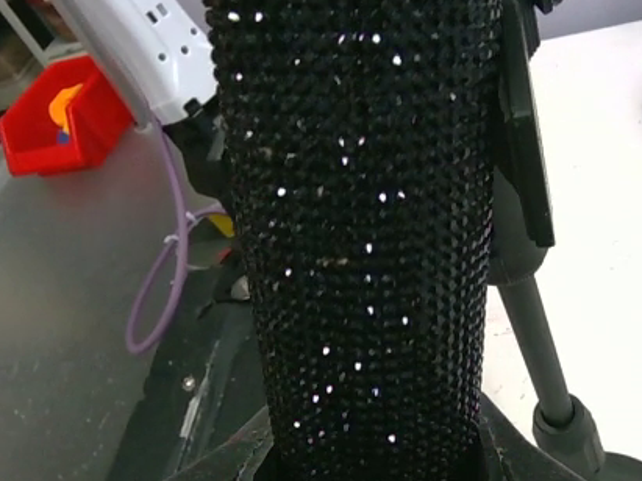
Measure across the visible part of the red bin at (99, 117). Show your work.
Real size ≈ 16.8 cm
Edges: (15, 174), (108, 81)
Size in pixels = sqrt((108 - 15)^2 + (174 - 81)^2) = 132 px
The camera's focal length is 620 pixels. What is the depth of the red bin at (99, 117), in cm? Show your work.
Depth = focal length * real size / size in pixels = 620 * 16.8 / 132 = 78.9 cm
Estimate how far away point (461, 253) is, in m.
0.088
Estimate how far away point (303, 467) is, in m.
0.100
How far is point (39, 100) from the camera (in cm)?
82.4
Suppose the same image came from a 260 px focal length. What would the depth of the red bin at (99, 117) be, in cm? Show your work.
Depth = focal length * real size / size in pixels = 260 * 16.8 / 132 = 33.1 cm
